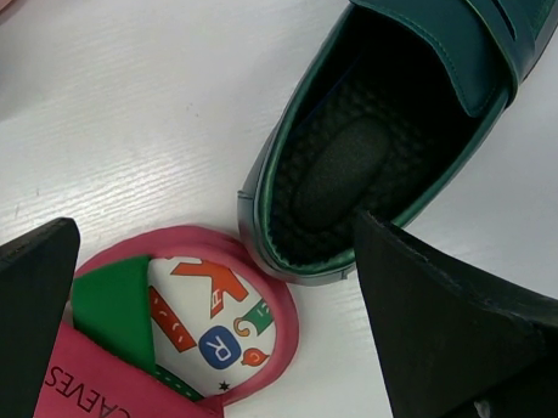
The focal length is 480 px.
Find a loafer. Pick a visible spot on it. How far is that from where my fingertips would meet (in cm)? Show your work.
Where the fingertips would meet: at (214, 227), depth: about 14.9 cm
Loafer: at (451, 21), depth: about 19.8 cm
Forward = object depth - fingertip depth = 19.8 - 14.9 = 4.9 cm
Right of the fingertips: about 9.7 cm
Down from the fingertips: about -7.9 cm
Straight-line distance = sqrt(forward^2 + right^2 + down^2) = sqrt(4.9^2 + 9.7^2 + (-7.9)^2) = 13.4 cm
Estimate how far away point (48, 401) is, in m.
0.224
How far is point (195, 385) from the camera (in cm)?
26.0
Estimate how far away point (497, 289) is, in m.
0.086
